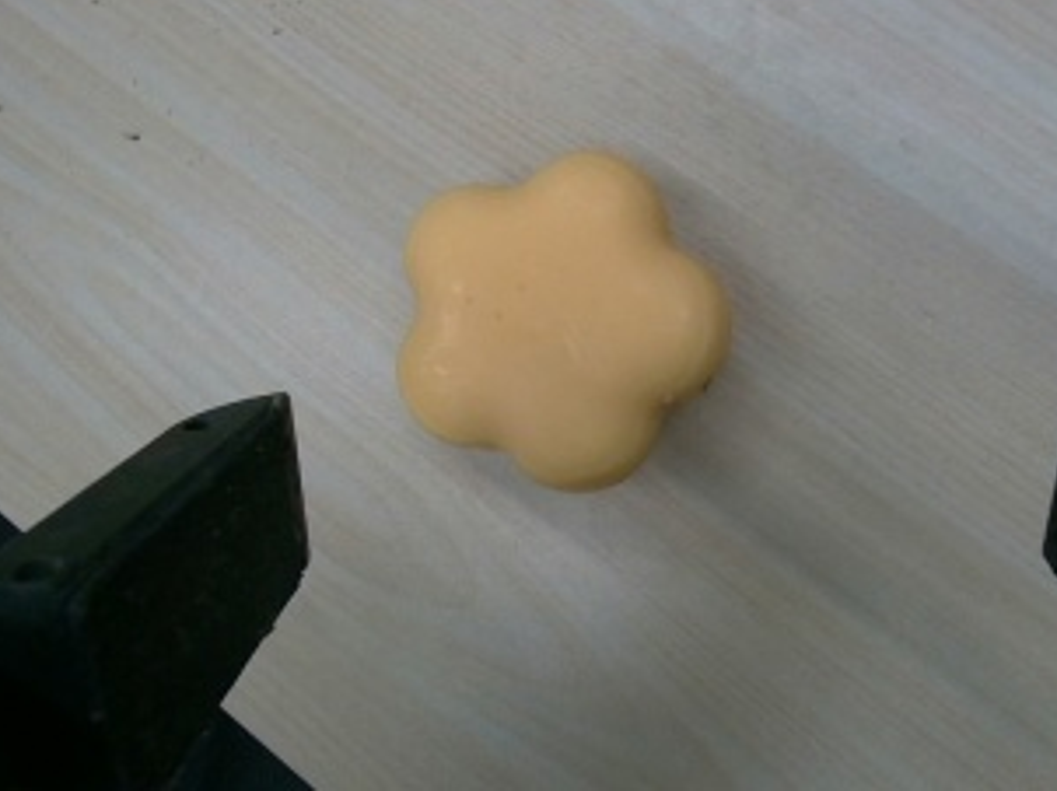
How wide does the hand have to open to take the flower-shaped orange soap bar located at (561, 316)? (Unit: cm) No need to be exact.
6 cm
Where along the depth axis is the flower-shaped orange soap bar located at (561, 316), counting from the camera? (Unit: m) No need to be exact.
0.14 m
